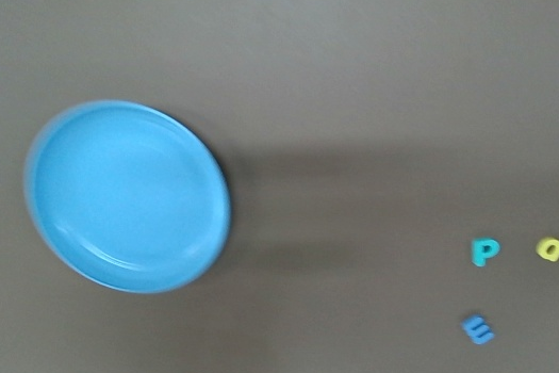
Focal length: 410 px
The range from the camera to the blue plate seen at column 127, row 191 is 16.8 inches.
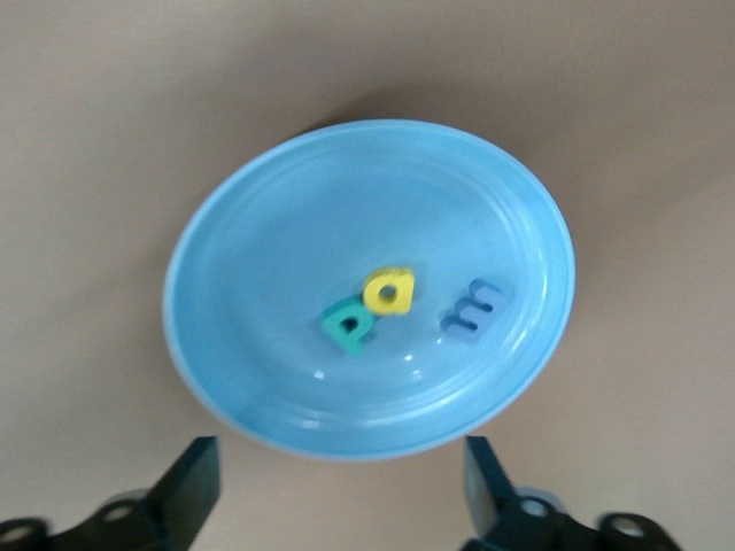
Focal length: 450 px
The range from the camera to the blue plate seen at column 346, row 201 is 8.0 inches.
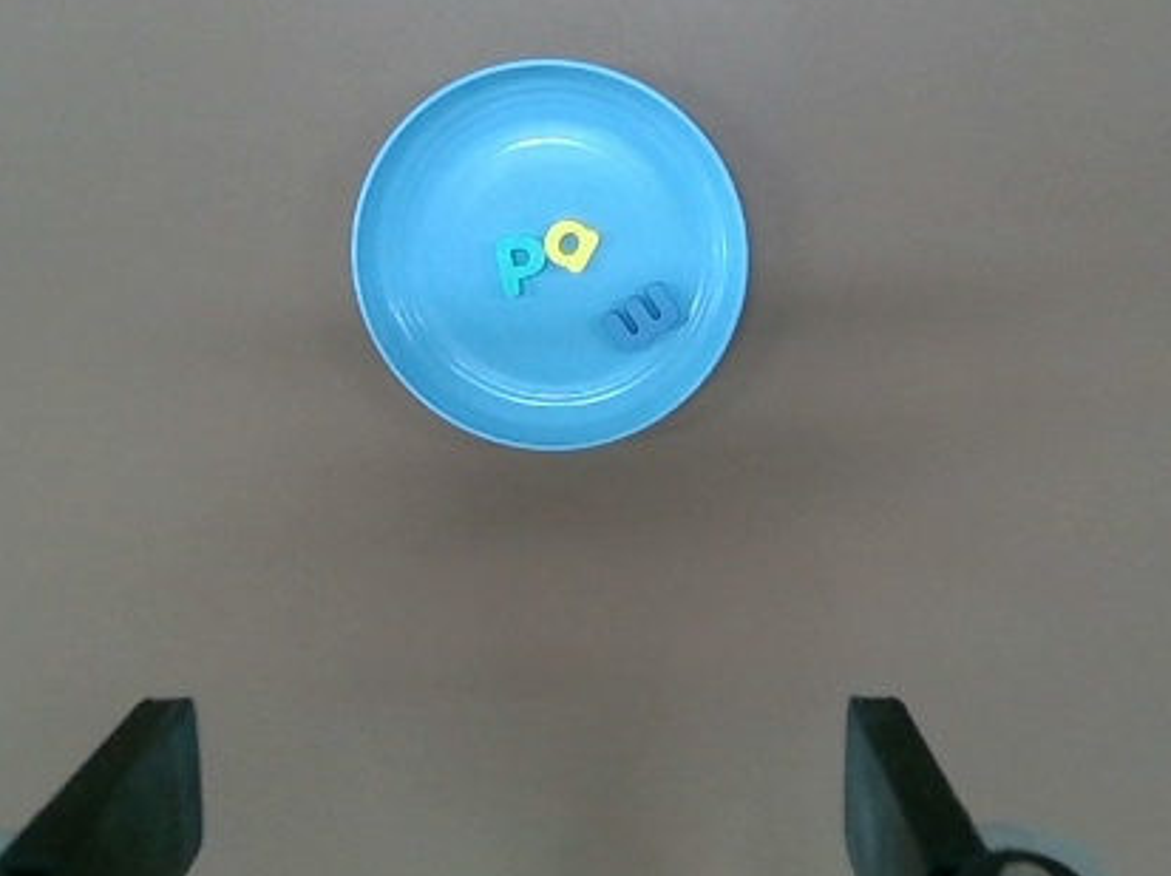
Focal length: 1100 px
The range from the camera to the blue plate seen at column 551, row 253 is 22.2 inches.
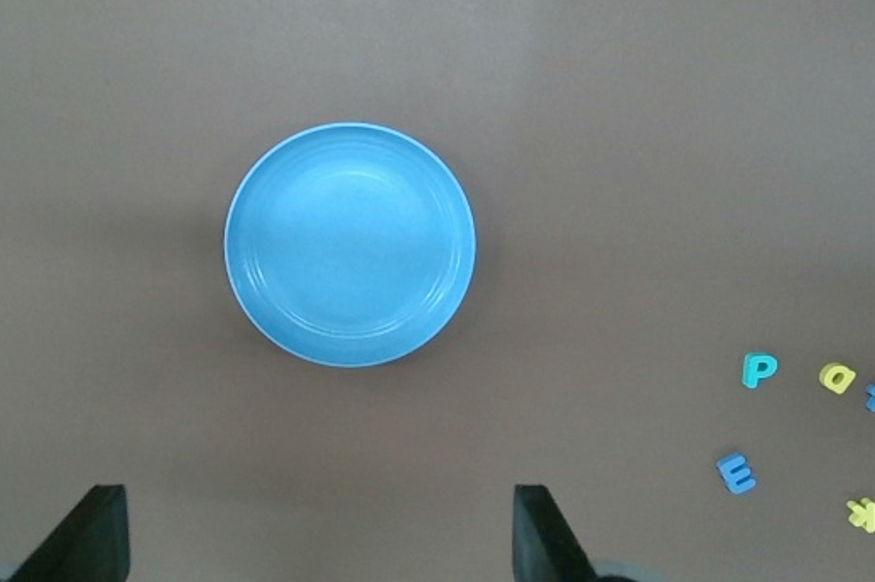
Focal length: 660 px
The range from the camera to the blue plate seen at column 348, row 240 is 21.0 inches.
